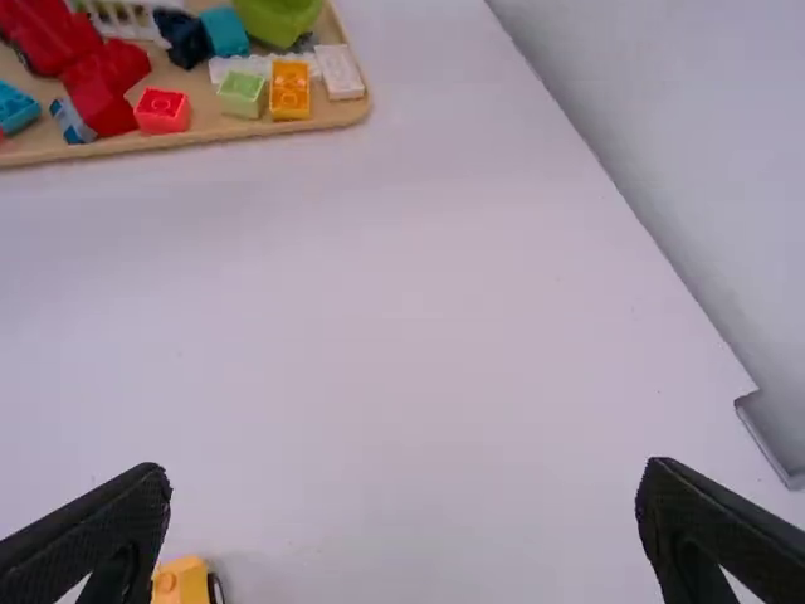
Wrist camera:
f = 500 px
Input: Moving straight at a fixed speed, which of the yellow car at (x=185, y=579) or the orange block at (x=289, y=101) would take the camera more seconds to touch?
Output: The orange block
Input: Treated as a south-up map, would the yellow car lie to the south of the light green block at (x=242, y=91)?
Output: No
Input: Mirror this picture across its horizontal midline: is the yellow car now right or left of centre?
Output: Left
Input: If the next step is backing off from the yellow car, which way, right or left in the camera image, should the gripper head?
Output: Right
